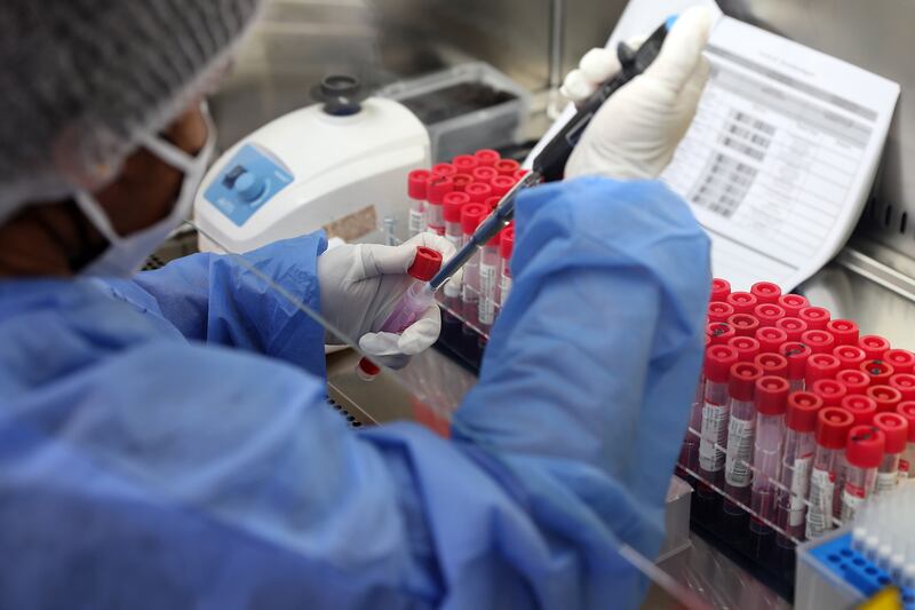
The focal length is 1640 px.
**Question:** Measured side to side, is the white laboratory machine larger than 27 cm? True or false?
**Answer:** false

**Question:** In this image, is the white latex glove at (641, 105) narrower than 20 cm? True or false?
**Answer:** true

**Question:** Roughly how long would you say the pipette is?
**Answer:** ~26.4 cm

**Question:** Ignoring perspective, which is bigger, the white laboratory machine or the test tube at (796, 462)?
**Answer:** the white laboratory machine

**Question:** Tell me how far into the scene the face mask sits, measured from the camera.
**Answer:** ~102.7 cm

